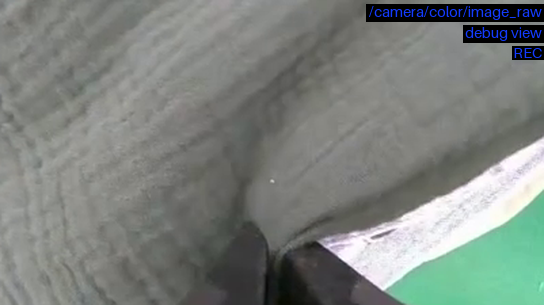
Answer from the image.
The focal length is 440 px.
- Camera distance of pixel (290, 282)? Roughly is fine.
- Maybe 80 millimetres.
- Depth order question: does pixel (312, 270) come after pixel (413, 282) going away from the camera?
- no
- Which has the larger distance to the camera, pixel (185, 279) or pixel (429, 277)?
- Pixel (429, 277) is the farther one.
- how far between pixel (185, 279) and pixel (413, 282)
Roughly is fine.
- 158 millimetres
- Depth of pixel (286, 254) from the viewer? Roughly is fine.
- Around 86 millimetres.
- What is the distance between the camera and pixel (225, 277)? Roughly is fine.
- Depth: 71 millimetres.
